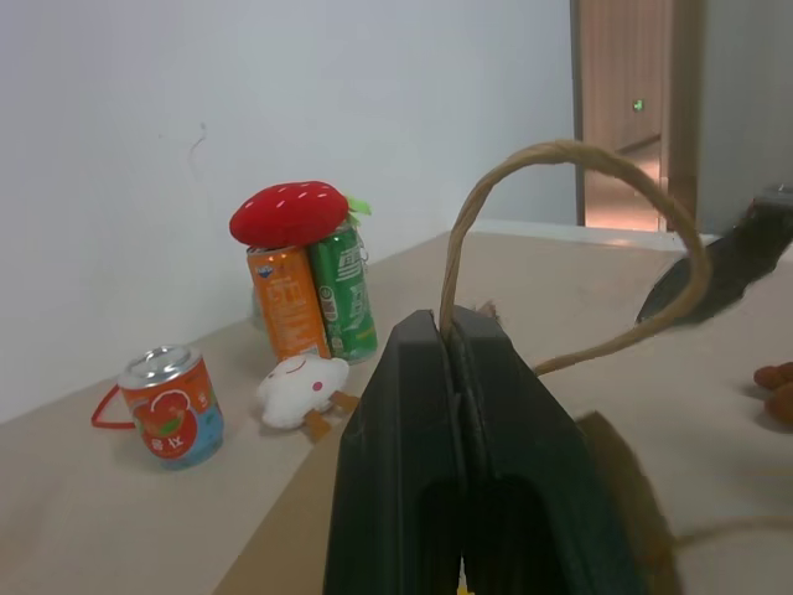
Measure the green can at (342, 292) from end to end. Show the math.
Actual span ~ 13.6 cm
Opposite edges: (331, 234), (356, 361)
Apparent span = sqrt((356 - 331)**2 + (361 - 234)**2) = 129 px
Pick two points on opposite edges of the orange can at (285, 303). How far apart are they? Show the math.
Actual span ~ 5.6 cm
Opposite edges: (261, 309), (316, 296)
Apparent span = sqrt((316 - 261)**2 + (309 - 296)**2) = 57 px
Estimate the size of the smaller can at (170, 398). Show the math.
Actual span ~ 10.2 cm
Opposite edges: (152, 351), (197, 463)
Apparent span = sqrt((197 - 152)**2 + (463 - 351)**2) = 121 px
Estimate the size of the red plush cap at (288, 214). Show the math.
Actual span ~ 10.9 cm
Opposite edges: (231, 221), (347, 208)
Apparent span = sqrt((347 - 231)**2 + (221 - 208)**2) = 117 px
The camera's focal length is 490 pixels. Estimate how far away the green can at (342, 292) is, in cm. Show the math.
Distance from the camera = focal length * actual span / apparent span = 490 * 13.6 / 129 = 51.7 cm
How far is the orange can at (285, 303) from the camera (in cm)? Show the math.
Distance from the camera = focal length * actual span / apparent span = 490 * 5.6 / 57 = 48.1 cm
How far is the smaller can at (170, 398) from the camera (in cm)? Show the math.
Distance from the camera = focal length * actual span / apparent span = 490 * 10.2 / 121 = 41.3 cm
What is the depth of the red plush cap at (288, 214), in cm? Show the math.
Distance from the camera = focal length * actual span / apparent span = 490 * 10.9 / 117 = 45.6 cm
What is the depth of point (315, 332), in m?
0.49
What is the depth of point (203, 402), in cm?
40.9
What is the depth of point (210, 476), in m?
0.39
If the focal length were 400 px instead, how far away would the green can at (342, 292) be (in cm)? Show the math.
Distance from the camera = focal length * actual span / apparent span = 400 * 13.6 / 129 = 42.2 cm
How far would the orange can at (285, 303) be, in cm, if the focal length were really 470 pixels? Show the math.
Distance from the camera = focal length * actual span / apparent span = 470 * 5.6 / 57 = 46.2 cm
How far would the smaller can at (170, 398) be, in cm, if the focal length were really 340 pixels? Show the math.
Distance from the camera = focal length * actual span / apparent span = 340 * 10.2 / 121 = 28.7 cm
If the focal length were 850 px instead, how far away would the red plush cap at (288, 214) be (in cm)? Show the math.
Distance from the camera = focal length * actual span / apparent span = 850 * 10.9 / 117 = 79.2 cm
